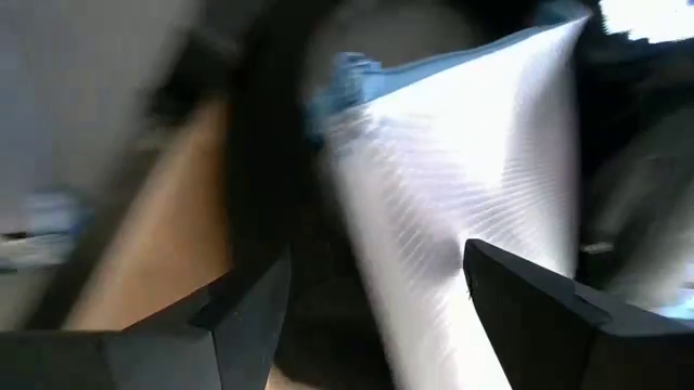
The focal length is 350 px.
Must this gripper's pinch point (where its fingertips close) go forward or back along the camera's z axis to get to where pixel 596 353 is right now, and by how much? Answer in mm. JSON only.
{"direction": "back", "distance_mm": 52}

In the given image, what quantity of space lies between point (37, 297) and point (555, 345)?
0.608 ft

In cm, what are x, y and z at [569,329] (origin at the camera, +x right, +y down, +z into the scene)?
(4.0, 2.4, 6.3)

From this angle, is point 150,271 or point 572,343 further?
point 150,271

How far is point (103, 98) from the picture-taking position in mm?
168

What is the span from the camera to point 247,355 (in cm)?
7.1

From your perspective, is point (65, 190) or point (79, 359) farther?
point (65, 190)

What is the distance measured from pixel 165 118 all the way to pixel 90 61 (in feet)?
0.132

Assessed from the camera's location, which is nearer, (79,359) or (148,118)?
(79,359)

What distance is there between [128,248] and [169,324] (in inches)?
5.22

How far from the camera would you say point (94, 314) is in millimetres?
153

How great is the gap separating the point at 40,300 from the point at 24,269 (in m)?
0.014

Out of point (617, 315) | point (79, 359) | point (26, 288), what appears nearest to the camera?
point (79, 359)

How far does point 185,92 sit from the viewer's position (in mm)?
191

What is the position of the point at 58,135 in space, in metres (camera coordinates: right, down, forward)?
(-0.131, -0.027, 0.155)

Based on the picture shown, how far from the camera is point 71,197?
0.508 ft

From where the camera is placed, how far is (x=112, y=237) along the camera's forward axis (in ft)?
0.533

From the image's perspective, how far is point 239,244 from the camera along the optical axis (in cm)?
19.7

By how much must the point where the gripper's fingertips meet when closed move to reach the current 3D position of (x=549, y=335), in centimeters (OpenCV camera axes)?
(2.9, 0.9, -4.1)

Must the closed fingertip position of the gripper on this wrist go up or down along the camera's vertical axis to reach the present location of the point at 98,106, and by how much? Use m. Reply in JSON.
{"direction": "up", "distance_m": 0.062}

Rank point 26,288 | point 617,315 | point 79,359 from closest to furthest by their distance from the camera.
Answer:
point 79,359 < point 617,315 < point 26,288

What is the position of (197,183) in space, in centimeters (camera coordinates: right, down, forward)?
(-8.4, -0.7, 19.2)

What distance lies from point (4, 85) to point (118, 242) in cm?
8.0

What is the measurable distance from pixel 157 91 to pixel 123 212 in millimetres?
67

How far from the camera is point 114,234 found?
6.43 inches

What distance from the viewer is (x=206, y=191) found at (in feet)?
0.639

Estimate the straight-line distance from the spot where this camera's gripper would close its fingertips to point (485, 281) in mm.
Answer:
31
